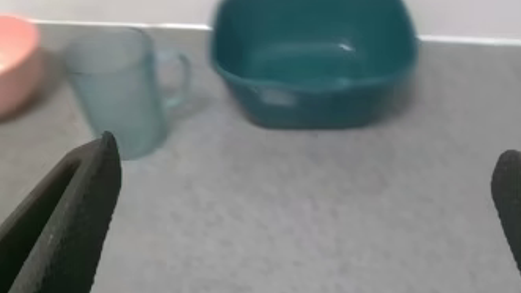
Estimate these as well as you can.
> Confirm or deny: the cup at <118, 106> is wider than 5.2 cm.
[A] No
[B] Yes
B
